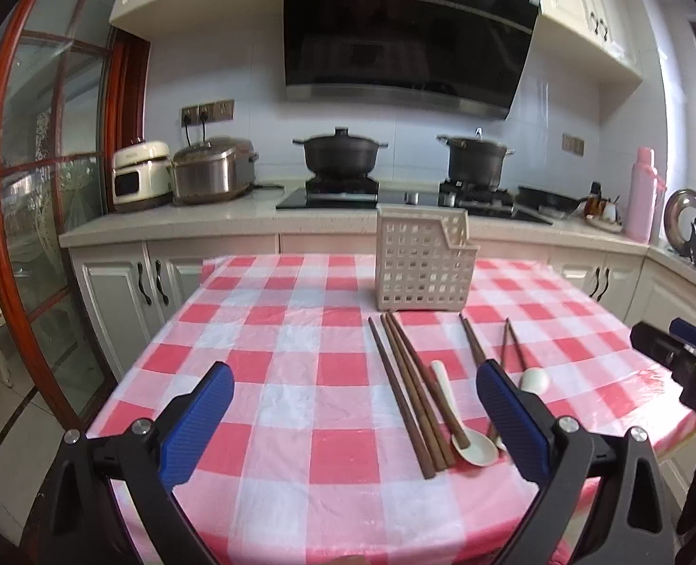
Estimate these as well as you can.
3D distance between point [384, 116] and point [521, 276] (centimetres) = 84
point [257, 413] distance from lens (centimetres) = 25
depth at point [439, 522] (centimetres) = 15
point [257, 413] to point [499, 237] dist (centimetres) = 64
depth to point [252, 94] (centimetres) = 98
